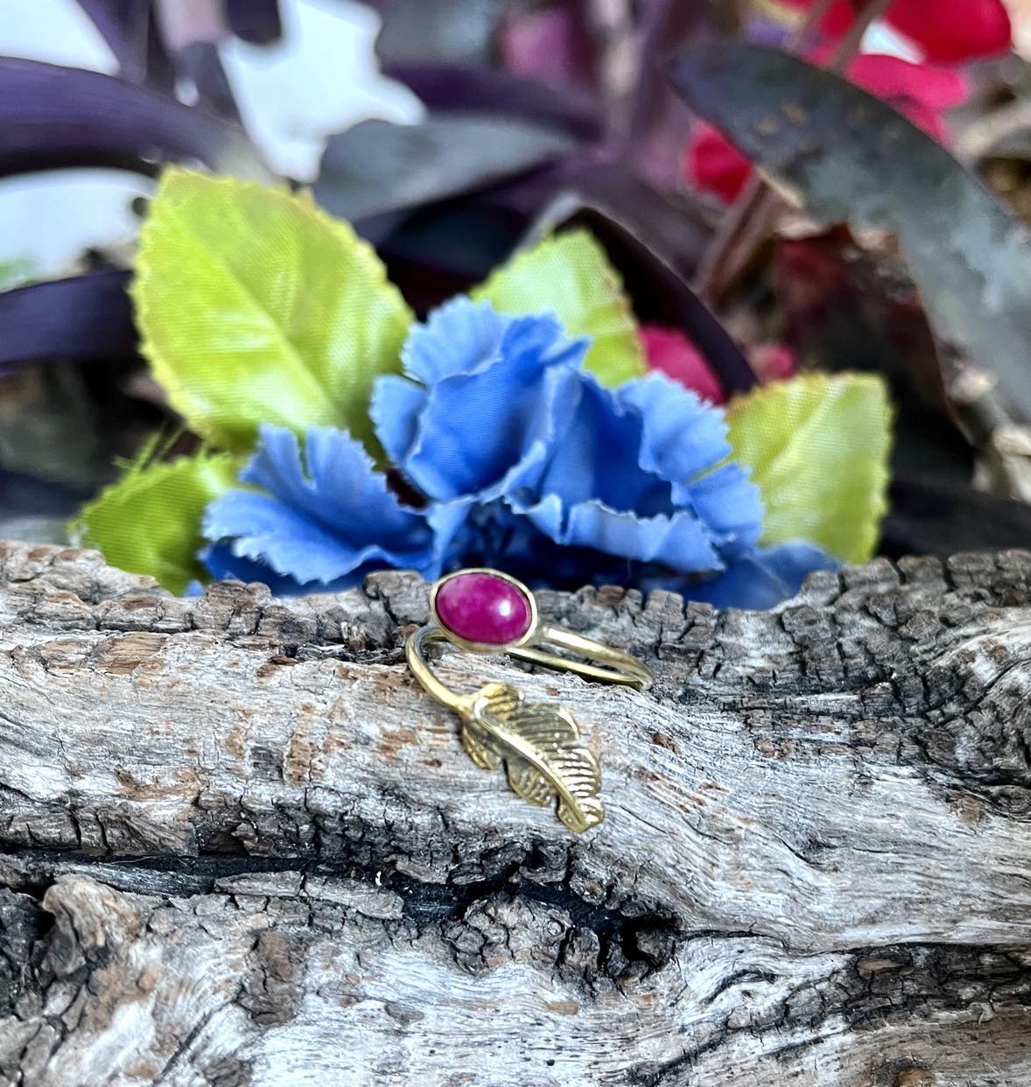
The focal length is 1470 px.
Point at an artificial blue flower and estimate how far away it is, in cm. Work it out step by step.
Position in the image: (509, 476)
Endpoints: (243, 472), (827, 559)
Apparent size = √((827 - 243)² + (559 - 472)²) = 590 px
Real size ≈ 5.5 cm
Depth = focal length · real size / apparent size = 1470 · 5.5 / 590 = 13.7 cm
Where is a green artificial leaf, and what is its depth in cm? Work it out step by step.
Position in the image: (261, 311)
Endpoints: (150, 209), (372, 437)
Apparent size = √((372 - 150)² + (437 - 209)²) = 318 px
Real size ≈ 3.1 cm
Depth = focal length · real size / apparent size = 1470 · 3.1 / 318 = 14.3 cm
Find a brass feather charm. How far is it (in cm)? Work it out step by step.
Position in the image: (535, 753)
Endpoints: (474, 697), (604, 816)
Apparent size = √((604 - 474)² + (816 - 697)²) = 176 px
Real size ≈ 1.4 cm
Depth = focal length · real size / apparent size = 1470 · 1.4 / 176 = 11.7 cm
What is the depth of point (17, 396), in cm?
18.3
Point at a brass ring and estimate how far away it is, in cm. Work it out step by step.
Position in the image: (503, 704)
Endpoints: (453, 574), (597, 824)
Apparent size = √((597 - 453)² + (824 - 574)²) = 289 px
Real size ≈ 2.3 cm
Depth = focal length · real size / apparent size = 1470 · 2.3 / 289 = 11.7 cm
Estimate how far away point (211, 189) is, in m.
0.14
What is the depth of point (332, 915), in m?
0.12
